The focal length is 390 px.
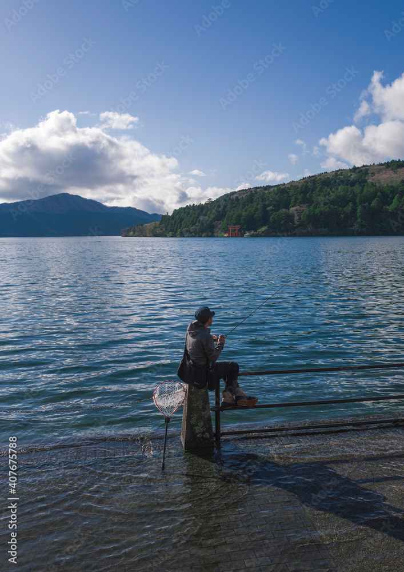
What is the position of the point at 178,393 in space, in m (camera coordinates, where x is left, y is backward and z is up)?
(0.44, -7.01, -1.95)

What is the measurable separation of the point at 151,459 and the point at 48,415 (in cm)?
408

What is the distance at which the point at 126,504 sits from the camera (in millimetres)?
5520

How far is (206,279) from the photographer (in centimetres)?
3984

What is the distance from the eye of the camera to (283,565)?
423 cm

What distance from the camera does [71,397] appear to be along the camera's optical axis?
10.9m

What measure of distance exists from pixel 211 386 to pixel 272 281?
108ft

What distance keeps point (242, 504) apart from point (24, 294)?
28792 millimetres

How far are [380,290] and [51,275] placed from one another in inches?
1356

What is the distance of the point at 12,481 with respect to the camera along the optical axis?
6.27 metres

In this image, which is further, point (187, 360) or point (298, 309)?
point (298, 309)

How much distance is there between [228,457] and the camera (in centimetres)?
663

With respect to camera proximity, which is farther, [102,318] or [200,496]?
[102,318]

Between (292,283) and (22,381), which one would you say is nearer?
(22,381)

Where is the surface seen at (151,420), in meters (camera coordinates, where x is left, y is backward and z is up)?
(1.23, -9.34, -3.26)

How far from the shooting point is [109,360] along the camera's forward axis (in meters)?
14.4

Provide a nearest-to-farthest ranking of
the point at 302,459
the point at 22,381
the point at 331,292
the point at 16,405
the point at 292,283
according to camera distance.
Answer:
1. the point at 302,459
2. the point at 16,405
3. the point at 22,381
4. the point at 331,292
5. the point at 292,283

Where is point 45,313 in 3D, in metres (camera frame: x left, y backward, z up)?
(9.32, -22.92, -1.62)

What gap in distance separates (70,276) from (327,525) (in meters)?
41.6

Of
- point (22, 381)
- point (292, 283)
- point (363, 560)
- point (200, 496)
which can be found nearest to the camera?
point (363, 560)

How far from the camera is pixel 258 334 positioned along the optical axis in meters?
18.3

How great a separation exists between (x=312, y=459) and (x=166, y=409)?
2637 millimetres

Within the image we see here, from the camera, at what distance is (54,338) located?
17406 millimetres
